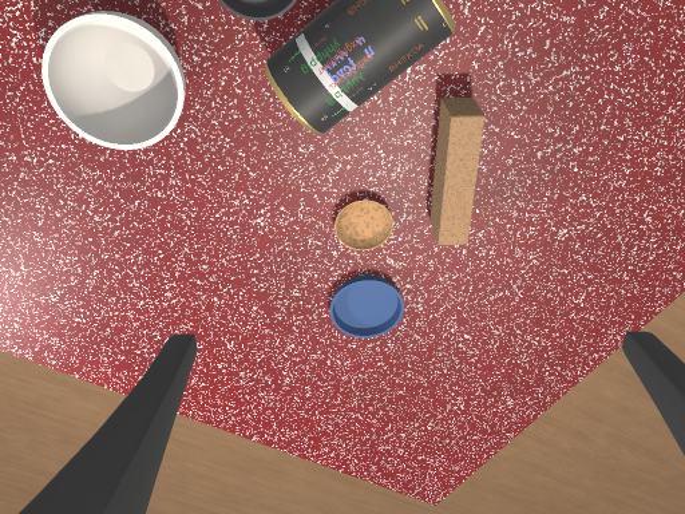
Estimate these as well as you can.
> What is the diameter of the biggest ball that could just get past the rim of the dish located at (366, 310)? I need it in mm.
Approximately 67 millimeters.
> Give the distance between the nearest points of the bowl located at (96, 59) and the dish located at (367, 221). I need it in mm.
Approximately 156 millimeters.
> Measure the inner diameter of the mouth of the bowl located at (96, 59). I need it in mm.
Approximately 87 millimeters.
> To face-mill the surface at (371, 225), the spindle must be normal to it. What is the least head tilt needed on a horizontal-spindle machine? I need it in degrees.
Approximately 90°.
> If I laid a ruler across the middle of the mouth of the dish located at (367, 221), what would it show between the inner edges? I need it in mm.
Approximately 49 millimeters.
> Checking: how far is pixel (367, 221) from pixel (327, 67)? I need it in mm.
Approximately 171 millimeters.
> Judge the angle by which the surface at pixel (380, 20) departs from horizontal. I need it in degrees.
Approximately 21°.
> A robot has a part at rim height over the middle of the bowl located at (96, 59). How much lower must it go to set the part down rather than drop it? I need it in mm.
Approximately 43 millimeters.
